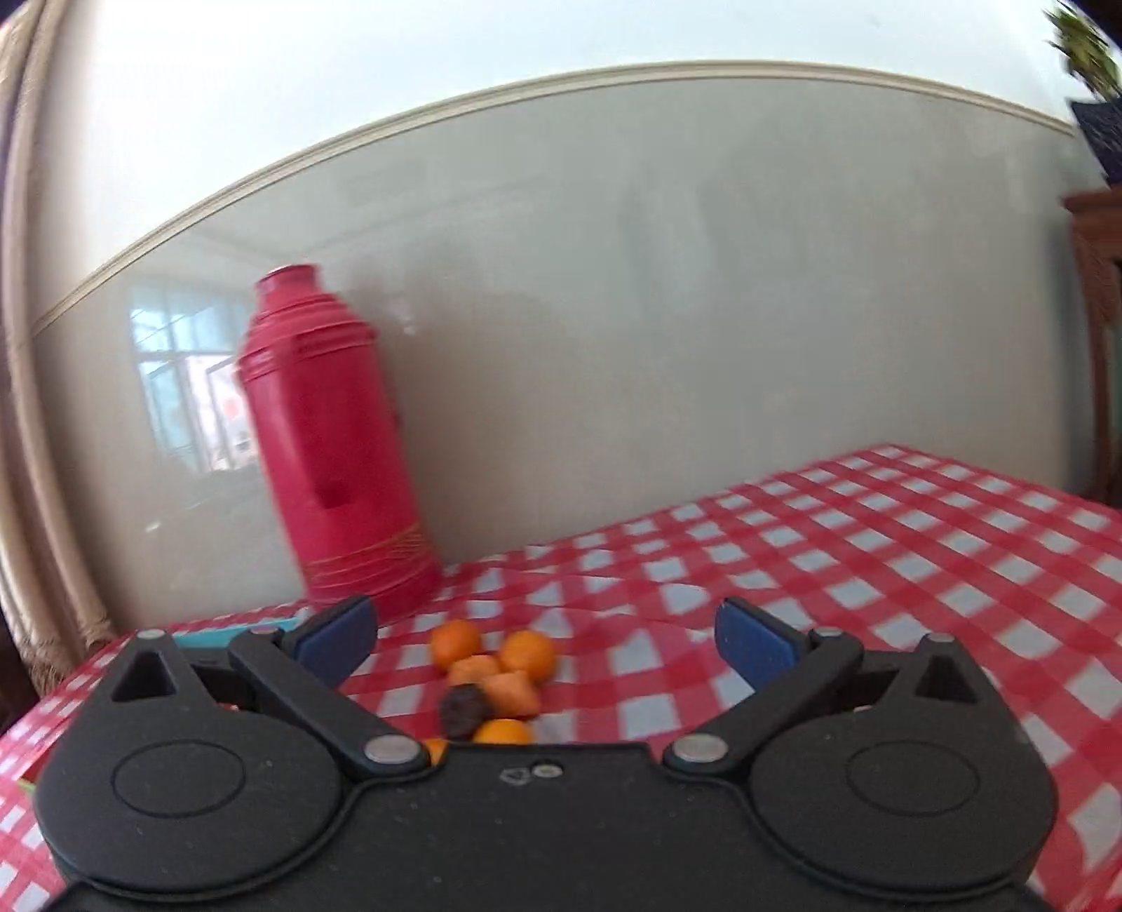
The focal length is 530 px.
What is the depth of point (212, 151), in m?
0.515
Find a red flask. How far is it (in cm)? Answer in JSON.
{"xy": [309, 374], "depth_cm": 41.9}
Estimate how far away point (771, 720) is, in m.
0.062
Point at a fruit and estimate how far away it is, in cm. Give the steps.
Location: (527, 650)
Edges: (502, 642), (555, 666)
Apparent size = √((555 − 502)² + (666 − 642)²) = 58 px
Actual size ≈ 3.7 cm
Distance = focal length × actual size ÷ apparent size = 530 × 3.7 ÷ 58 = 33.8 cm
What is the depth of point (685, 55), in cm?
51.2
